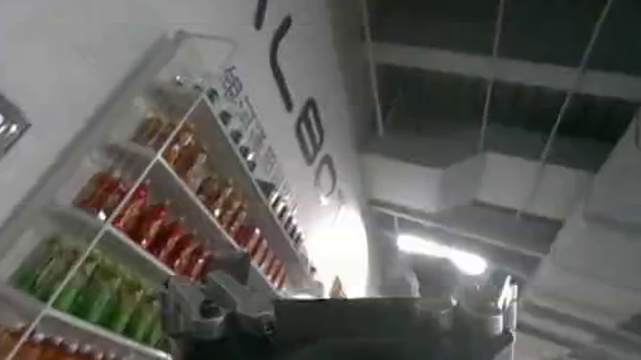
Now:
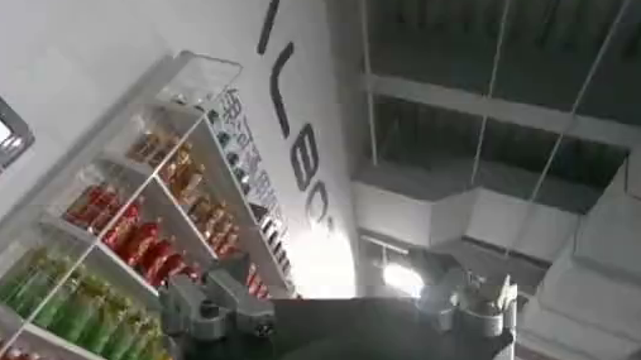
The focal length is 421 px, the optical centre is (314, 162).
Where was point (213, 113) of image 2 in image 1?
[213, 92]
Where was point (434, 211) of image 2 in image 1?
[443, 178]
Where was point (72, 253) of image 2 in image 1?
[85, 238]
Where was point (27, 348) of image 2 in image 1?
[50, 331]
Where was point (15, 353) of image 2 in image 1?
[40, 336]
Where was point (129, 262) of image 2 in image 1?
[142, 244]
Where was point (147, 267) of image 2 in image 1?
[159, 248]
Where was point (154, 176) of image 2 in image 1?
[159, 158]
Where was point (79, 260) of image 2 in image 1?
[92, 245]
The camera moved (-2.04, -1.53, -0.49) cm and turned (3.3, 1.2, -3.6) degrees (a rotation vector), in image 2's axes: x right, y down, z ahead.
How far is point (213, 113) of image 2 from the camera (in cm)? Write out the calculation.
In image 1: (213, 92)
Lens distortion: small
Corrected for the turn = (213, 92) rotated by (-3.3, -1.2, 3.6) degrees = (208, 110)
Disparity in x = 208 - 213 = -5 px, too small to triangulate
Depth by eye: about 192.8 cm
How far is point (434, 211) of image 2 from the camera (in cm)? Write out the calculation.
In image 1: (443, 178)
Lens distortion: small
Corrected for the turn = (443, 178) rotated by (-3.3, -1.2, 3.6) degrees = (432, 210)
Disparity in x = 432 - 434 = -2 px, too small to triangulate
Depth by eye: about 462.9 cm
